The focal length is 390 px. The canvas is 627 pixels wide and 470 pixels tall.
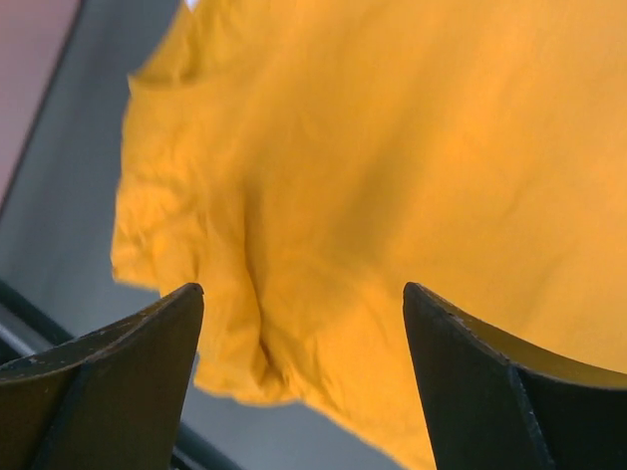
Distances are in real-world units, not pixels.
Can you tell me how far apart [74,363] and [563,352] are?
0.260 meters

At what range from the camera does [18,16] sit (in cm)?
29.3

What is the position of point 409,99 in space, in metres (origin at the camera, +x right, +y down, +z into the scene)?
(0.063, -0.089, 0.256)

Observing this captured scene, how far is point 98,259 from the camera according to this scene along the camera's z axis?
328 millimetres

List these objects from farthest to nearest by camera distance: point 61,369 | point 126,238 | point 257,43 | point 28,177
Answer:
point 28,177 > point 126,238 > point 257,43 > point 61,369

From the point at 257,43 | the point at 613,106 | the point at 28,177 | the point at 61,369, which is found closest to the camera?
the point at 61,369

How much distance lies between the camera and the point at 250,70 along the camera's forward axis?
11.11 inches

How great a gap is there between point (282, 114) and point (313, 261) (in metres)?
0.107

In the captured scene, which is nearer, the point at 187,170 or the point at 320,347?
the point at 320,347

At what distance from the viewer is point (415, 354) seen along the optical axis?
0.435ft

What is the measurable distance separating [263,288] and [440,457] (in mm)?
191

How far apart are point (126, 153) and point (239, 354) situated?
181 millimetres

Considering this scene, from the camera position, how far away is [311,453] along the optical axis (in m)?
0.282

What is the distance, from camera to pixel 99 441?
7.4 centimetres

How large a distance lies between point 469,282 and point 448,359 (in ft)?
0.526

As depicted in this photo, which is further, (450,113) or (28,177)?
(28,177)

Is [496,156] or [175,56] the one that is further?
[175,56]

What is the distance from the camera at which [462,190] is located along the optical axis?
0.816ft

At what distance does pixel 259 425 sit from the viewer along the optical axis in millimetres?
293

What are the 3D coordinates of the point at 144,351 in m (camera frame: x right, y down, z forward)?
(-0.041, 0.028, 0.094)

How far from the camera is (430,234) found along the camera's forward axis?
25.4 centimetres

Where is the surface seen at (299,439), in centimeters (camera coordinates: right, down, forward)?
(-1.0, 15.1, 28.5)

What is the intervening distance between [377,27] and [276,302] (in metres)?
0.201
